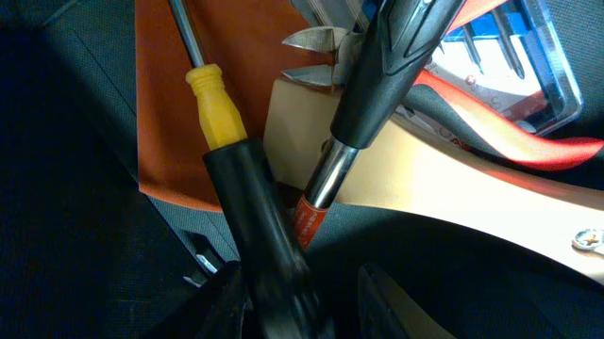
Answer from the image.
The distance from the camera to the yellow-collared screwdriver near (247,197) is 8.4 centimeters.
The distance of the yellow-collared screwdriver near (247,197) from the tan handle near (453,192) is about 5.9 centimeters.
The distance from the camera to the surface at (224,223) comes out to 13.6 centimeters.
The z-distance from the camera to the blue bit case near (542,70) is 11.0 centimeters.
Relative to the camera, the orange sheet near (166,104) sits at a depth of 10.9 centimeters.
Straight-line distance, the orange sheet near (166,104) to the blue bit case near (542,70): 13.6 centimeters.
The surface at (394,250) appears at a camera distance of 13.7 centimeters.
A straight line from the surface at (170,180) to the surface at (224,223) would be 3.0 centimeters long.
